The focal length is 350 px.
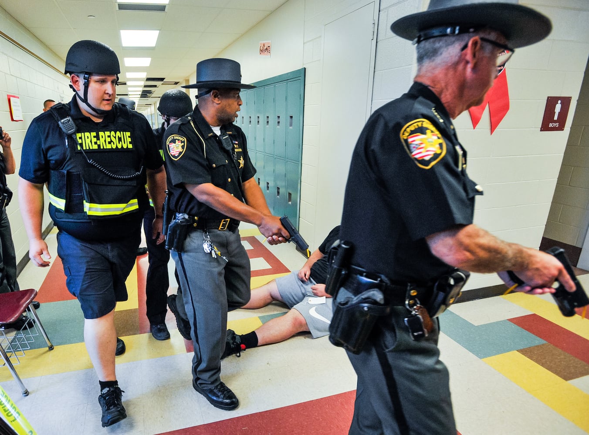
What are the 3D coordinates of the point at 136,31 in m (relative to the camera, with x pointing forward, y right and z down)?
(5.20, -2.37, -2.80)

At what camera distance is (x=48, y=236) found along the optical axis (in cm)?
441

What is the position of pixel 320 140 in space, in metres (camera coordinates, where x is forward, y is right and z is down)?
(3.32, 0.25, -0.74)

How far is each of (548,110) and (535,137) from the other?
20 cm

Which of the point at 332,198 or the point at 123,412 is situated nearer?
the point at 123,412

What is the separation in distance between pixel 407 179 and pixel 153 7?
178 inches

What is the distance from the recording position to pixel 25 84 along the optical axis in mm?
4133

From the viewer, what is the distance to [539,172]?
2.68 meters

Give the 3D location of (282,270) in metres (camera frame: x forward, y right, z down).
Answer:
(3.34, -0.12, 0.52)

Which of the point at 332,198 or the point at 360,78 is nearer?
the point at 360,78

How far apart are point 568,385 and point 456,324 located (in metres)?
0.68

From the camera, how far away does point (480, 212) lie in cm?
256

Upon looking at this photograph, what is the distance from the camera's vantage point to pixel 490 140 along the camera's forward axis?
242 centimetres

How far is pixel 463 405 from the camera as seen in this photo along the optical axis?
1698mm

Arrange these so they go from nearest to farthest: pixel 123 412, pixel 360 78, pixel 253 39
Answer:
1. pixel 123 412
2. pixel 360 78
3. pixel 253 39

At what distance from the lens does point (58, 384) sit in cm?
178

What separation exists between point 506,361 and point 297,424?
1.31m

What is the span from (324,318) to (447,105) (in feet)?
5.13

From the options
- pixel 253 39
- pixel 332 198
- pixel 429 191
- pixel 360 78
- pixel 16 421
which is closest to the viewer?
pixel 429 191

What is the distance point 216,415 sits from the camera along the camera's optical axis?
63.5 inches

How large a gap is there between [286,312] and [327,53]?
230 centimetres

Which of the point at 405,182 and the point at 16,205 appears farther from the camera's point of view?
the point at 16,205

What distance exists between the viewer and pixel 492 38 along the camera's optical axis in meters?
0.87
